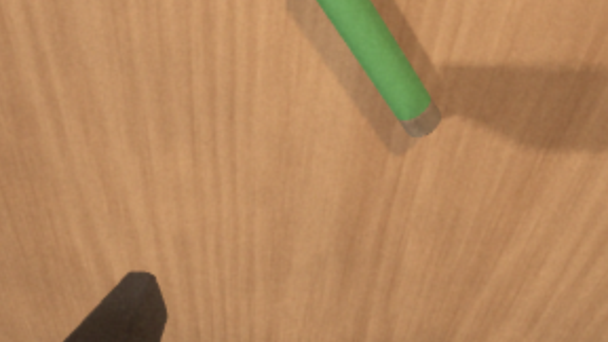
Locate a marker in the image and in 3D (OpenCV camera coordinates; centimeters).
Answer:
(355,17), at (1.4, -4.0, 16.7)

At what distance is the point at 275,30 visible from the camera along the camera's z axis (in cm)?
18.8

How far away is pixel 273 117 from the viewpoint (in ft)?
0.697

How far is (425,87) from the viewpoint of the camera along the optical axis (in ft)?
0.640

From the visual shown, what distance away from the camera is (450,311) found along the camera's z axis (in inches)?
11.00

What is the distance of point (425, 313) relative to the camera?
28.3 cm

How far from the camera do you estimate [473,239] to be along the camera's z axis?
0.799ft
